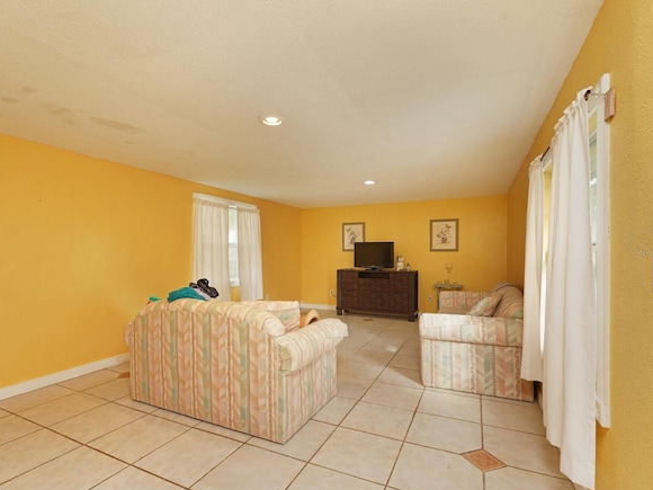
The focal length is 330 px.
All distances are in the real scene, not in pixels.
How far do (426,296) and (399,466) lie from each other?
479 centimetres

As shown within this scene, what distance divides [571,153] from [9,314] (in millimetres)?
4328

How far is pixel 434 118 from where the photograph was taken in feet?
8.71

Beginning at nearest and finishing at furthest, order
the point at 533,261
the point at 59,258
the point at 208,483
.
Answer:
the point at 208,483 < the point at 533,261 < the point at 59,258

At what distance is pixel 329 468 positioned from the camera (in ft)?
6.23

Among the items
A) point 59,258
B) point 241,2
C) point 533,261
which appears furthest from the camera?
point 59,258

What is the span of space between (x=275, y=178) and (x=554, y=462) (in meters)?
3.96

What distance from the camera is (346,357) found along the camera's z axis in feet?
13.0

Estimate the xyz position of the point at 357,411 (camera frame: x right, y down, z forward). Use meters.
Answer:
(0.25, 1.34, 2.61)

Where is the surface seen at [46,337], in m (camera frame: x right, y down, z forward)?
(-2.72, 0.90, 3.10)

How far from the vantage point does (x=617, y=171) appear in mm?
1355

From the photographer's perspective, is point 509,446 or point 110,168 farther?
point 110,168

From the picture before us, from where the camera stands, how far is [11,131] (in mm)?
2770

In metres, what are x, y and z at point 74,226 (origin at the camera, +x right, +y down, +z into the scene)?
(-2.61, -0.18, 3.34)

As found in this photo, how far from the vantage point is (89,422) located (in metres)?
2.39

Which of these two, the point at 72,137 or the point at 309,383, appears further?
the point at 72,137

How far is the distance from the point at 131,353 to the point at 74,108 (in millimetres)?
1949

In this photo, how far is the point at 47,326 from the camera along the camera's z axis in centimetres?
311

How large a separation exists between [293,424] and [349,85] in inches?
89.5

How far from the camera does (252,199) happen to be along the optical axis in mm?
5934

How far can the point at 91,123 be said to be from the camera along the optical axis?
2.63 metres

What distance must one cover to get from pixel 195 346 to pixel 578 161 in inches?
99.3

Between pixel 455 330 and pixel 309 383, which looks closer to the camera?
pixel 309 383
